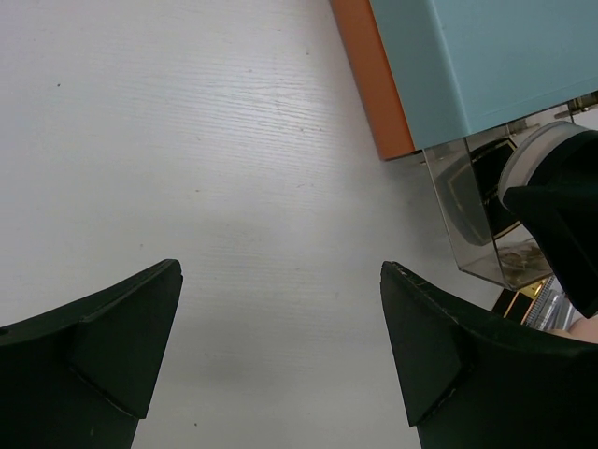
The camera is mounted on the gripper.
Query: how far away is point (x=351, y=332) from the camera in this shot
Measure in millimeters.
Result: 380 mm.
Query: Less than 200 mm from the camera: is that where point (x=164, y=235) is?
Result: Nope.
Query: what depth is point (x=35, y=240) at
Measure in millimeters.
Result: 337 mm.
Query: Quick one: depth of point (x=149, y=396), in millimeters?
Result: 118 mm.
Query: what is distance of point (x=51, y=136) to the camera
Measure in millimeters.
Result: 332 mm.
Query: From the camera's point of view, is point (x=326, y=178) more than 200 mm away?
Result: Yep.
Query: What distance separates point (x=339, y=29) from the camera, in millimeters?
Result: 352 mm.
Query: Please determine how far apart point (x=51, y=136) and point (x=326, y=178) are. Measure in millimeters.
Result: 258 mm.
